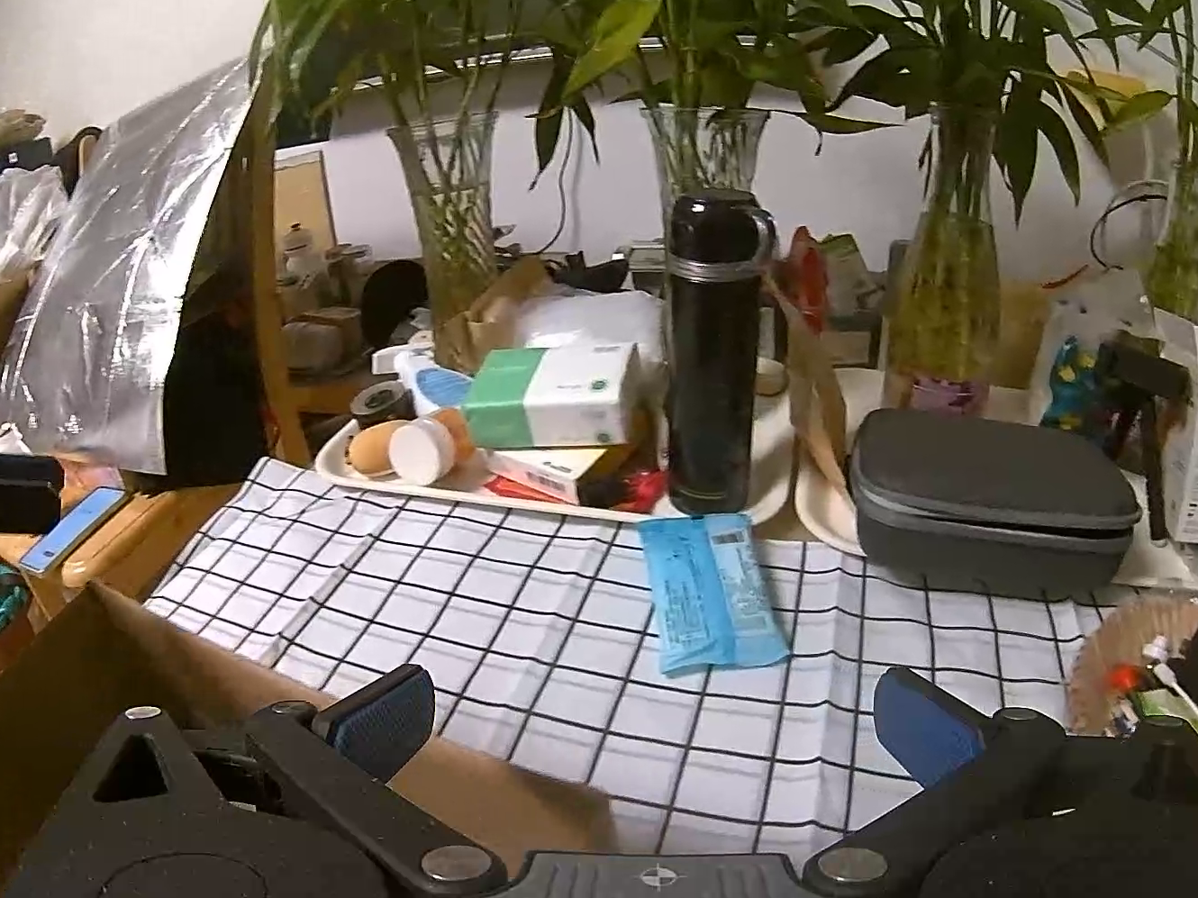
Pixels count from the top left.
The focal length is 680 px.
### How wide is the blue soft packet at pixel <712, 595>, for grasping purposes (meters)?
0.076 m.

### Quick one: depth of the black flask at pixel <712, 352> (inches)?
17.5 in.

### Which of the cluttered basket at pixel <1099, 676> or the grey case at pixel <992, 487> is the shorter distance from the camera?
The cluttered basket.

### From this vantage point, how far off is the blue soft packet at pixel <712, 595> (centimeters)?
43.0 cm.

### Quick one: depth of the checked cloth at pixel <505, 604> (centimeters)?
45.0 cm.

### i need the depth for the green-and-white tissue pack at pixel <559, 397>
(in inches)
19.9 in.

